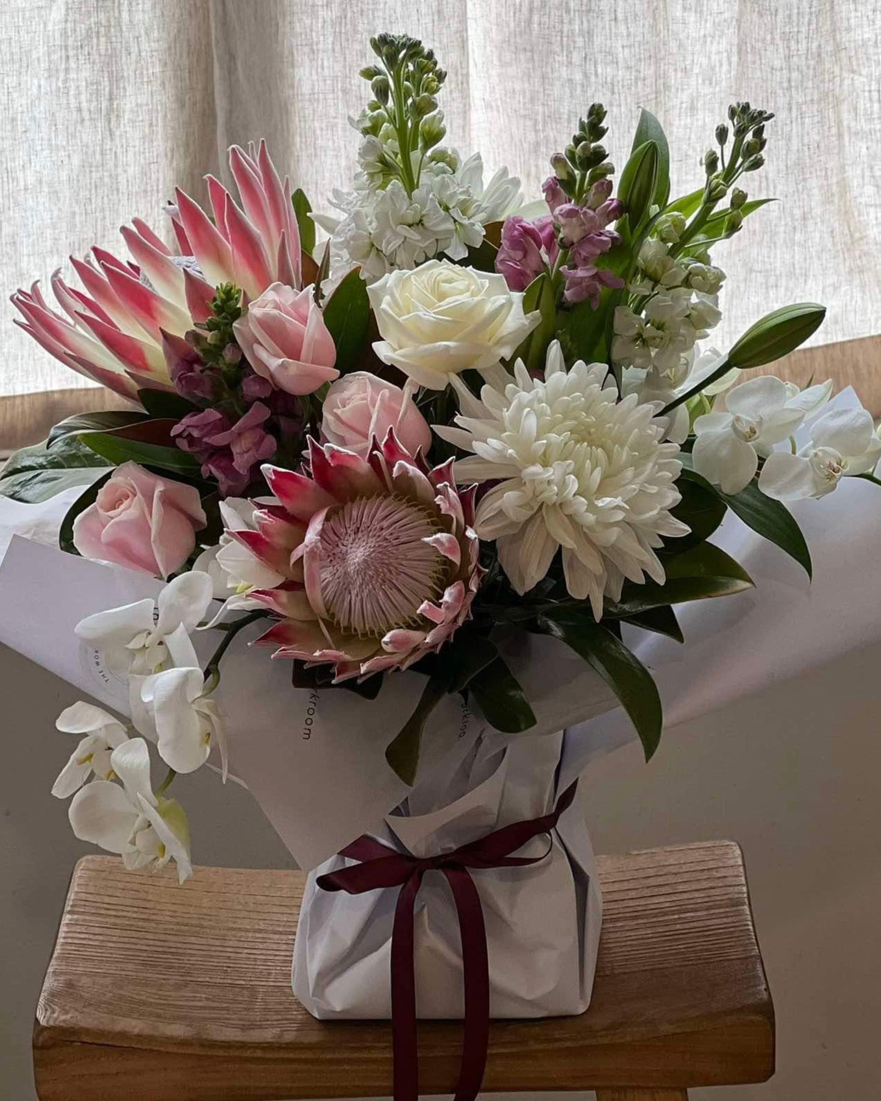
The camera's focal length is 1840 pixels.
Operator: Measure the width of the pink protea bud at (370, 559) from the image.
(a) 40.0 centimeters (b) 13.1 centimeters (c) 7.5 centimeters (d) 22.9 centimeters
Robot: b
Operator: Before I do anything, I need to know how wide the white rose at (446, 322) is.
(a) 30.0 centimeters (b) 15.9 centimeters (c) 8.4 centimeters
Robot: c
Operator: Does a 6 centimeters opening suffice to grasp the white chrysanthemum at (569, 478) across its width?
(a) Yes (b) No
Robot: b
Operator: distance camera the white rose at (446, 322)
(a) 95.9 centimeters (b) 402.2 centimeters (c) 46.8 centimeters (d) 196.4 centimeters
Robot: a
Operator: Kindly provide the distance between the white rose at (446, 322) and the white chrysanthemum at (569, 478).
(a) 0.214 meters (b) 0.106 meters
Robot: b
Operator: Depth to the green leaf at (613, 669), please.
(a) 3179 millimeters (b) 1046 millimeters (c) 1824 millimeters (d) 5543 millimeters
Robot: b
